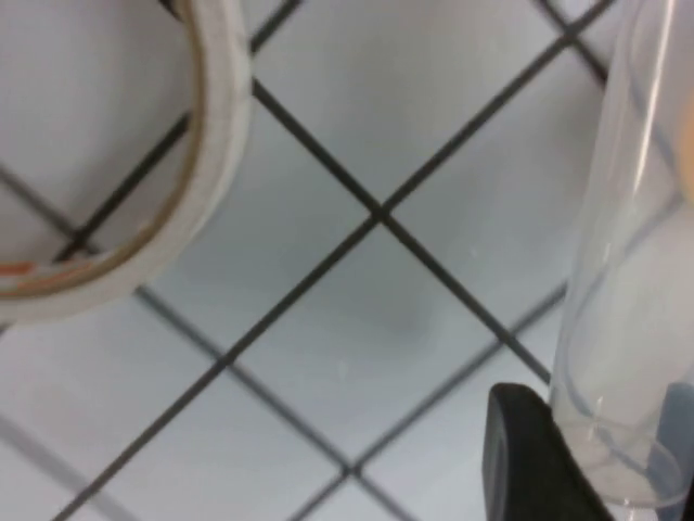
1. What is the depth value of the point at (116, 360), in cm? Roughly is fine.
15 cm or so.
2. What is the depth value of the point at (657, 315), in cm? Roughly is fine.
12 cm or so.
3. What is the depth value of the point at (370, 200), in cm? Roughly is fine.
14 cm or so.
